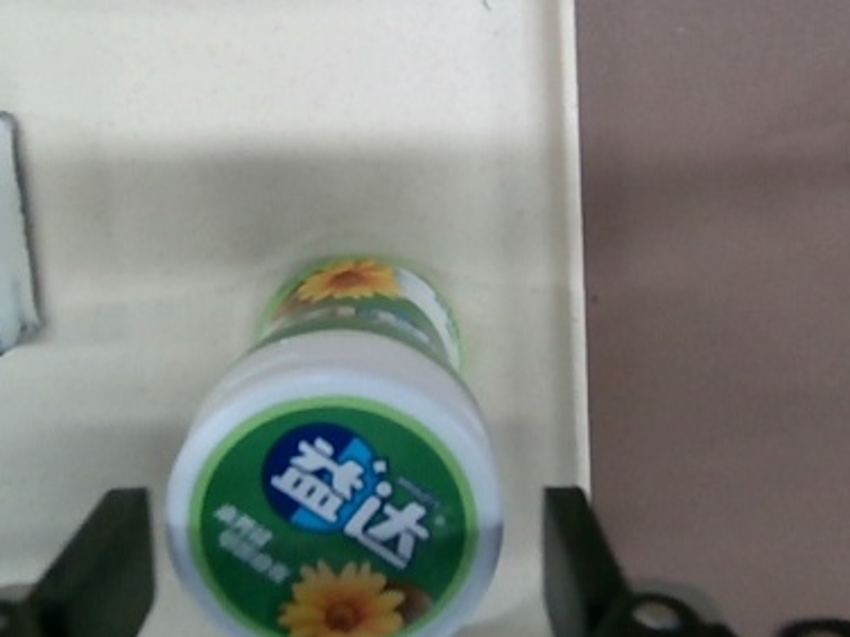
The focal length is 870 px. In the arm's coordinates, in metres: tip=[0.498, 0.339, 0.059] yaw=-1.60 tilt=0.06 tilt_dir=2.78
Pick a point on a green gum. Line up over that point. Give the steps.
Green gum: at (335, 511)
Going straight down, the gripper lands at: (353, 512)
Offset right in the picture ≈ 0.000 m
Offset up in the picture ≈ 0.010 m
Picture right, in the arm's axes = (cos(yaw), sin(yaw)) = (cos(-1.60), sin(-1.60)) = (-0.029, -1.000)
Picture up, in the arm's axes = (-sin(yaw), cos(yaw)) = (1.000, -0.029)
Move = offset right × picture right + offset up × picture up = 0.000 × (-0.029, -1.000) + 0.010 × (1.000, -0.029) = (0.010, 0.000) m
Target = tip + move = (0.498, 0.339) + (0.010, 0.000) = (0.508, 0.339) m
Distance to move = √(0.010² + 0.000²) = 0.010 m
Lined up already (within 0.02 m)? 0.010 < 0.02, so yes
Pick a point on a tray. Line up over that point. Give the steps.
Tray: at (353, 10)
Going straight down, the gripper lands at: (353, 512)
Offset right in the picture ≈ -0.003 m
Offset up in the picture ≈ 0.090 m
Picture right, in the arm's axes = (cos(yaw), sin(yaw)) = (cos(-1.60), sin(-1.60)) = (-0.029, -1.000)
Picture up, in the arm's axes = (-sin(yaw), cos(yaw)) = (1.000, -0.029)
Move = offset right × picture right + offset up × picture up = -0.003 × (-0.029, -1.000) + 0.090 × (1.000, -0.029) = (0.090, 0.000) m
Target = tip + move = (0.498, 0.339) + (0.090, 0.000) = (0.588, 0.339) m
Distance to move = √(0.090² + 0.000²) = 0.090 m
Lined up already (within 0.02 m)? 0.090 ≥ 0.02, so no
